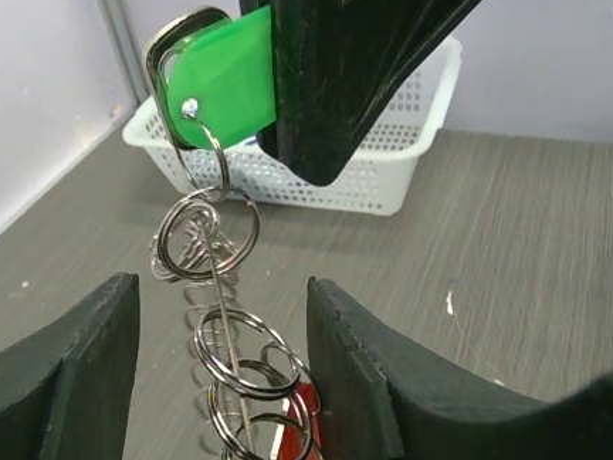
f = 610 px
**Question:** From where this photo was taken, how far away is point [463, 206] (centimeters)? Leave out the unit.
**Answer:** 67.3

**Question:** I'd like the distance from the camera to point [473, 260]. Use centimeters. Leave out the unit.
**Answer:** 61.1

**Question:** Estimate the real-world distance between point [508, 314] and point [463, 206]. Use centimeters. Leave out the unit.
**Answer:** 15.3

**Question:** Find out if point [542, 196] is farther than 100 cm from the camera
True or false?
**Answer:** False.

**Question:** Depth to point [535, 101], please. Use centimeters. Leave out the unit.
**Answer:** 76.6

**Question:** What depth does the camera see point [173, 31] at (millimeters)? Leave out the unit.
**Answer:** 105

